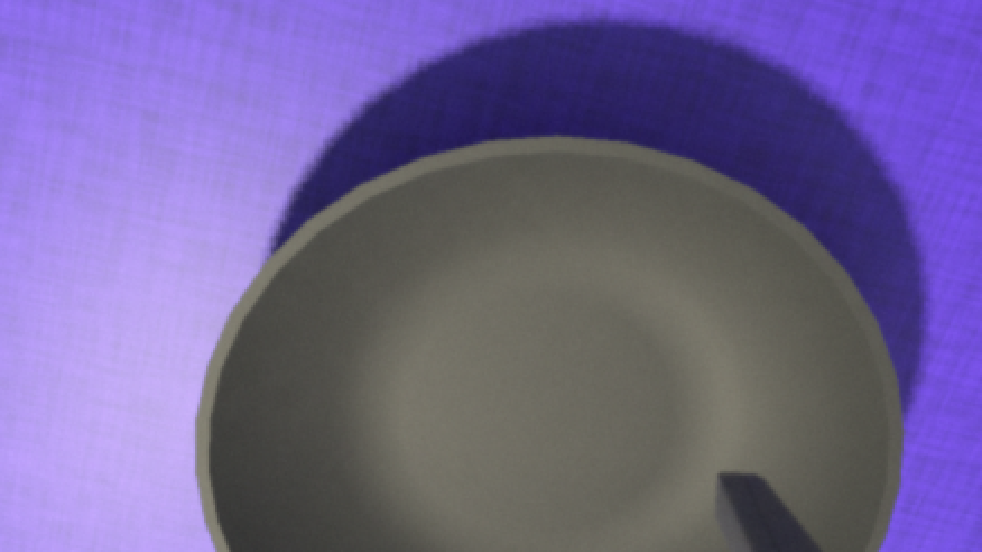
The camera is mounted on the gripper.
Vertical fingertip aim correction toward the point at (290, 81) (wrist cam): up
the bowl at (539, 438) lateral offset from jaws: right by 3.6 centimeters
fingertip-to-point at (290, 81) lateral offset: left by 2.0 centimeters
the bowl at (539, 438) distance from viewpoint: 26.2 centimeters
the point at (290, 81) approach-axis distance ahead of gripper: 13.4 centimeters
